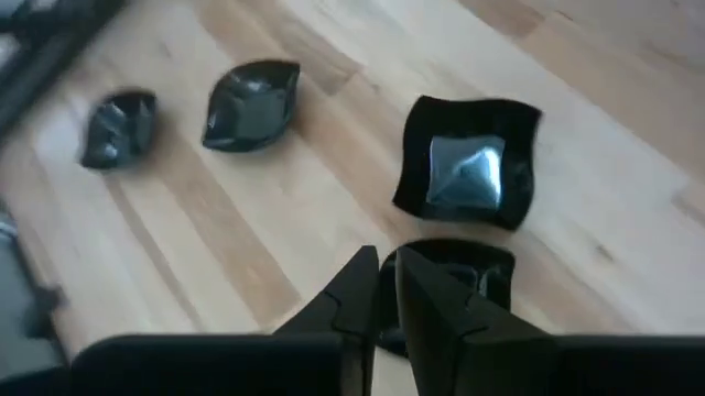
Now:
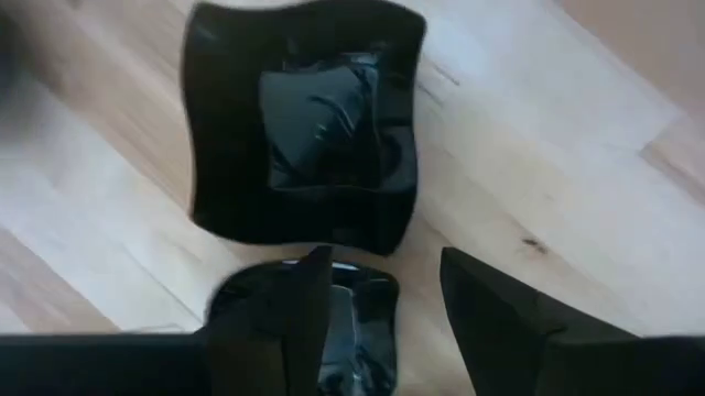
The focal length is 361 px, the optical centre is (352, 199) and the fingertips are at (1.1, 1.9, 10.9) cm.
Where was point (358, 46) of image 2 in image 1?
[493, 125]
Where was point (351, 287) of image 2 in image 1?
[471, 264]
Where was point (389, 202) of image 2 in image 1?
[514, 207]
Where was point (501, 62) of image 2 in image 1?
[573, 142]
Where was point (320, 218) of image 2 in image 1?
[465, 211]
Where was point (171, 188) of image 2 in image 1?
[357, 196]
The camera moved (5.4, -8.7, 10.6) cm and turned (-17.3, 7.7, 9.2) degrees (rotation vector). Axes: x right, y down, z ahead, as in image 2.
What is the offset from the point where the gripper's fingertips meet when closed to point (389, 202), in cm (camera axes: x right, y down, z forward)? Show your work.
Match in image 1: (514, 207)
Lens distortion: small
With the camera's turn undone = (514, 207) rotated by (17.3, -7.7, -9.2) degrees = (455, 75)
Shift in y = 75 - 202 = -127 px
Pixels from centre = 75 - 199 = -124 px
Depth = (focal length * move down - pixels from centre * move ahead) / shift = (361 * (-8.7) - (-124) * 10.6) / (-127) = (-3140.7 - (-1314.4)) / (-127) = -1826.3 / (-127) = 14.4 cm
Right of the camera = (x - centre x) * depth / focal length = (389 - 352) * 14.4 / 361 = 1.5 cm
Down from the camera = (y - centre y) * depth / focal length = (202 - 199) * 14.4 / 361 = 0.1 cm
From the fingertips = (right, down, depth) - fingertips = (1.5, 0.1, 14.4) - (1.1, 1.9, 10.9) = (0.4, -1.8, 3.5) cm
Would the fingertips close on that exact spot? no
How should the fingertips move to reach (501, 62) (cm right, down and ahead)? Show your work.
Match in image 1: (573, 142)
Lens distortion: small
With the camera's turn undone = (573, 142) rotated by (17.3, -7.7, -9.2) degrees = (510, -4)
Shift in y = -4 - 62 = -66 px
Pixels from centre = -4 - 199 = -203 px
Depth = (focal length * move down - pixels from centre * move ahead) / shift = (361 * (-8.7) - (-203) * 10.6) / (-66) = (-3140.7 - (-2151.8)) / (-66) = -988.9 / (-66) = 15.0 cm
Right of the camera = (x - centre x) * depth / focal length = (501 - 352) * 15.0 / 361 = 6.2 cm
Down from the camera = (y - centre y) * depth / focal length = (62 - 199) * 15.0 / 361 = -5.7 cm
From the fingertips = (right, down, depth) - fingertips = (6.2, -5.7, 15.0) - (1.1, 1.9, 10.9) = (5.1, -7.6, 4.1) cm
Would the fingertips close on that exact spot? no
